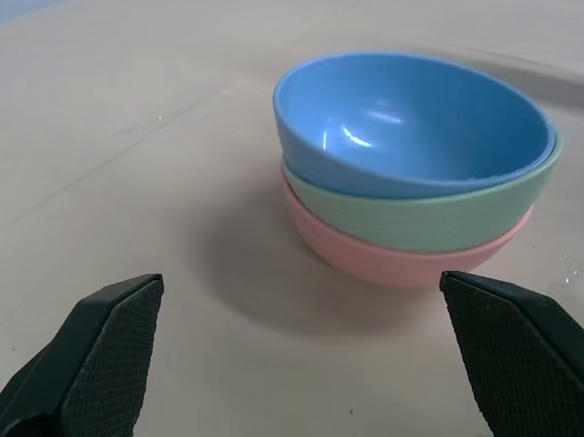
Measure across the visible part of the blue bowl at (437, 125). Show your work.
Actual size ≈ 13.3 cm
Opposite edges: (277, 125), (552, 125)
Size in the image = 552 − 277 = 275 px
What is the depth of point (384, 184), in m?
0.17
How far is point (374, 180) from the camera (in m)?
0.17
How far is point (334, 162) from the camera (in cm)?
17.6
